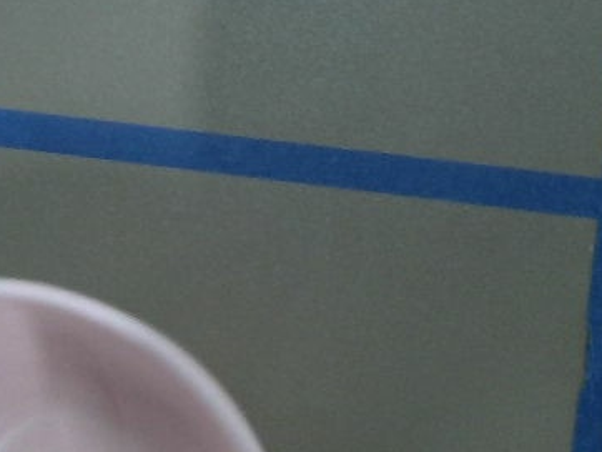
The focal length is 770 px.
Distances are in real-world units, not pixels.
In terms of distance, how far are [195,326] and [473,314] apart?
0.070 metres

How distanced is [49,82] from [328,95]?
73 millimetres

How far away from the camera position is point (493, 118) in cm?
20.0

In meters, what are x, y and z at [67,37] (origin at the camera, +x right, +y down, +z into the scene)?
(-0.061, -0.050, 0.196)

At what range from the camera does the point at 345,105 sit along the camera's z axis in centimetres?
19.8

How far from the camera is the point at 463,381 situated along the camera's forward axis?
0.198 m

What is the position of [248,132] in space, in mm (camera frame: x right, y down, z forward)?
(-14, -24, 197)

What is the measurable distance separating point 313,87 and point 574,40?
6.6cm

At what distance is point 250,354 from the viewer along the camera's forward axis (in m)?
0.196

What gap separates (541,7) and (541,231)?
2.23 inches

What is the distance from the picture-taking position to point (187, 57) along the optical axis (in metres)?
0.197

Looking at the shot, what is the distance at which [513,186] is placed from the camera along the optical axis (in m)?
0.199

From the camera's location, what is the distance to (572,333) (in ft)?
0.654

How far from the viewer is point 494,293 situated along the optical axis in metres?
0.199

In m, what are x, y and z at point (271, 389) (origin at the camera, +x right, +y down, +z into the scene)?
(-0.008, 0.042, 0.197)

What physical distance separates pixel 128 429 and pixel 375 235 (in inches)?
3.10

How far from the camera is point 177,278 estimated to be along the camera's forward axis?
0.644 feet

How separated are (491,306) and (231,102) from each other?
0.274ft
